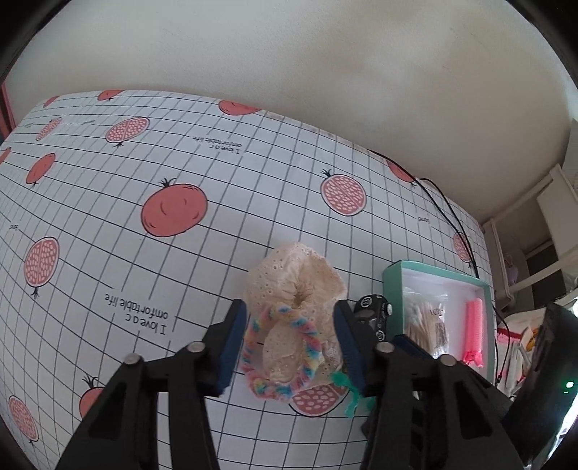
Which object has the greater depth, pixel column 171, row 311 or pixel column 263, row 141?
pixel column 263, row 141
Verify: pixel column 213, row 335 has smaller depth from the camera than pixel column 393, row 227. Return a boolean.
true
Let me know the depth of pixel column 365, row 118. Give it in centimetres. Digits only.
33.6
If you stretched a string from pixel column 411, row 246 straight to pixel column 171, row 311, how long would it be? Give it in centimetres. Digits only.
28.8
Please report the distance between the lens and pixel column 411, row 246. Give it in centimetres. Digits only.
26.5
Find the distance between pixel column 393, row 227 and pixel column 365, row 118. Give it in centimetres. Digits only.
22.0
